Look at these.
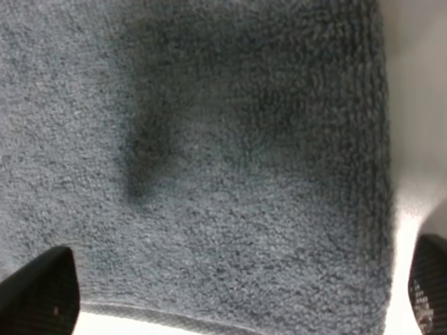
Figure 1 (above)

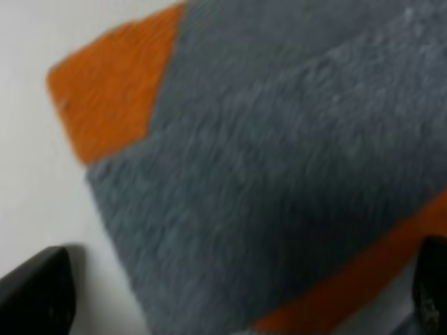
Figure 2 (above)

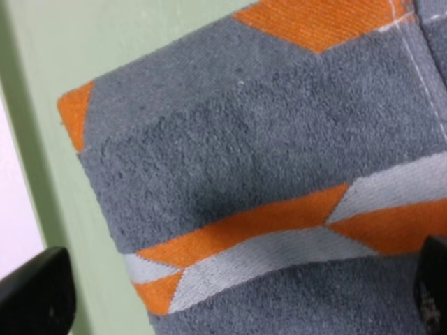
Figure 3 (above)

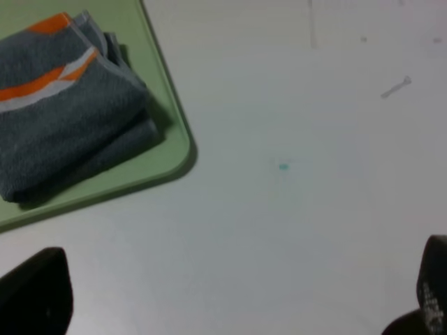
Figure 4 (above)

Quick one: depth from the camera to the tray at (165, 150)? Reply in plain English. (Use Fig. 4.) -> Somewhere near 43.2 centimeters.
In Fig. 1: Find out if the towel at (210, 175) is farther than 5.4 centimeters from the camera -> yes
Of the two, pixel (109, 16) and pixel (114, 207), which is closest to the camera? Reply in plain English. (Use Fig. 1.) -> Pixel (109, 16), it seems.
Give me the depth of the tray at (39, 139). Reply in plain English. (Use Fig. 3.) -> 23.2 centimeters, roughly.
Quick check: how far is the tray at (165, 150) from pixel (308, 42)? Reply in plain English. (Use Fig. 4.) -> Estimated: 22.2 centimeters.
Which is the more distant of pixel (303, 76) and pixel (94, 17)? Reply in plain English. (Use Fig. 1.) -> pixel (94, 17)
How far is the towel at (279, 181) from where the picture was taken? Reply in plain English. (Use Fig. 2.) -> About 11.4 centimeters from the camera.
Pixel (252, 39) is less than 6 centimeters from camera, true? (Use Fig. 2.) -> no
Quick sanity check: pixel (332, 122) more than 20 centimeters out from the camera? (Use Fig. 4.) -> yes
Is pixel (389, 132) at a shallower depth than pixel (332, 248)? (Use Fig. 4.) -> no
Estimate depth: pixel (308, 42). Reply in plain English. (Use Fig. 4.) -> 50.9 centimeters, roughly.
